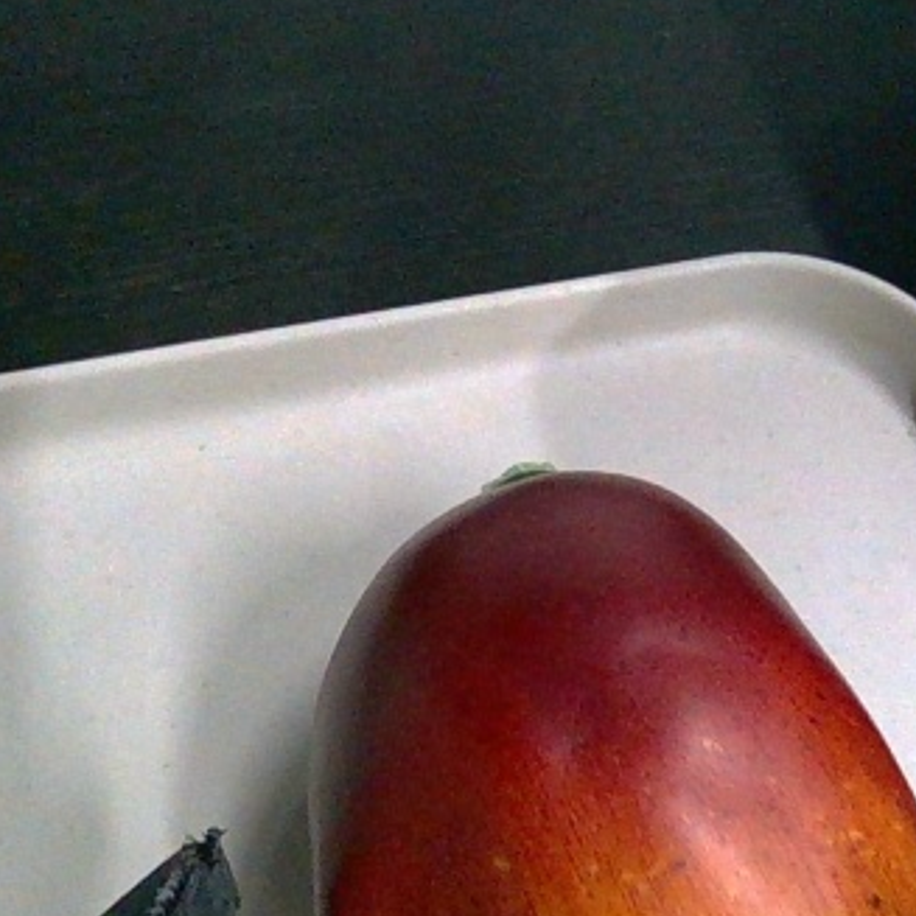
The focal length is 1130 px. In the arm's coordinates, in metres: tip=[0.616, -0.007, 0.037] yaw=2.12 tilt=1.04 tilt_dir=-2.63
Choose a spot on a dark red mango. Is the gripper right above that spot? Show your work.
Dark red mango: at (668, 883)
Going straight down, the gripper lands at: (682, 855)
Offset right in the picture ≈ -0.003 m
Offset up in the picture ≈ -0.005 m
Picture right, in the arm's axes = (cos(yaw), sin(yaw)) = (cos(2.12), sin(2.12)) = (-0.522, 0.853)
Picture up, in the arm's axes = (-sin(yaw), cos(yaw)) = (-0.853, -0.522)
Move = offset right × picture right + offset up × picture up = -0.003 × (-0.522, 0.853) + (-0.005) × (-0.853, -0.522) = (0.006, 0.000) m
New position = tip + move = (0.616, -0.007) + (0.006, 0.000) = (0.622, -0.007) m
Length of the move = √(0.006² + 0.000²) = 0.006 m
Lined up (within 0.02 m)? 0.006 < 0.02, so yes
